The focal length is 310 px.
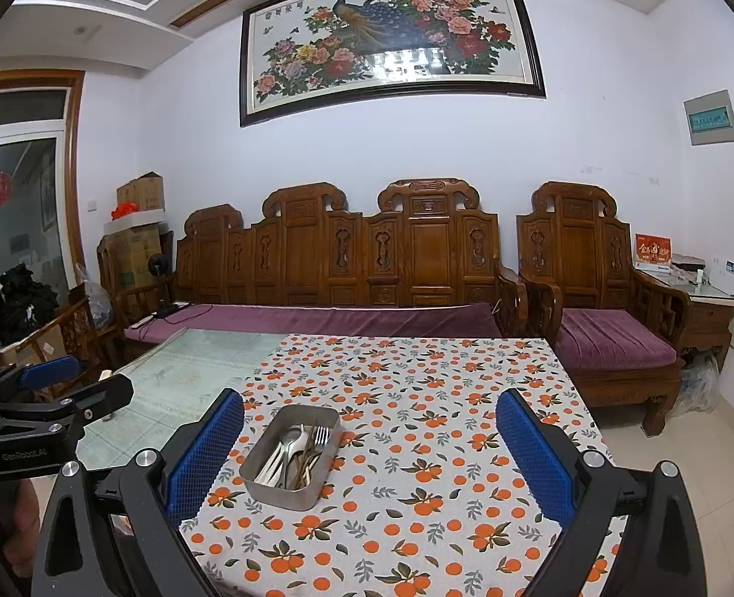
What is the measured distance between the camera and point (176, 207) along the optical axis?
198.1 cm

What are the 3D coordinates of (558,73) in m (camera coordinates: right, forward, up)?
(1.058, 1.150, 1.263)

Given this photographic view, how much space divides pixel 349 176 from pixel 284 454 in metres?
1.482

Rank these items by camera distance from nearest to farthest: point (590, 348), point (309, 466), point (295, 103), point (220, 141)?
point (309, 466)
point (590, 348)
point (295, 103)
point (220, 141)

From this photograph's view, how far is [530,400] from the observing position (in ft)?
1.944

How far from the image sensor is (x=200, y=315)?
1662mm

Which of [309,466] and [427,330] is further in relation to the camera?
[427,330]

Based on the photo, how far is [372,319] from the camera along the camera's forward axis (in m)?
1.440

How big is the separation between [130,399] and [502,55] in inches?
76.93

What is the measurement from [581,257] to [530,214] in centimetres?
35.9

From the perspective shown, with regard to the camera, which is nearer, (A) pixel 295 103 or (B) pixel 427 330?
(B) pixel 427 330

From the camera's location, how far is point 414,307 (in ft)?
5.177

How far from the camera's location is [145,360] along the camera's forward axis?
897 mm

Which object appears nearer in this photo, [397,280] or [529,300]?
[529,300]

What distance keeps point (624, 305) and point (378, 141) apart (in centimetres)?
160.7

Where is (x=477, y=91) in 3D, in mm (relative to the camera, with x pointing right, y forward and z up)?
(578, 1313, 1100)

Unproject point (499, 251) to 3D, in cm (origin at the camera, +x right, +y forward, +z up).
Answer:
(66.5, 146.2, 24.1)

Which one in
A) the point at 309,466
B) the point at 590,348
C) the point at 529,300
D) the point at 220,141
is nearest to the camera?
the point at 309,466

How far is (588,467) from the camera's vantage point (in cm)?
5.9

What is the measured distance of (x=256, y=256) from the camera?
1.808m

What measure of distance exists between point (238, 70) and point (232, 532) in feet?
7.690

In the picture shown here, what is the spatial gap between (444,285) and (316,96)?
1.304 metres

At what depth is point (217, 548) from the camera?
301 mm
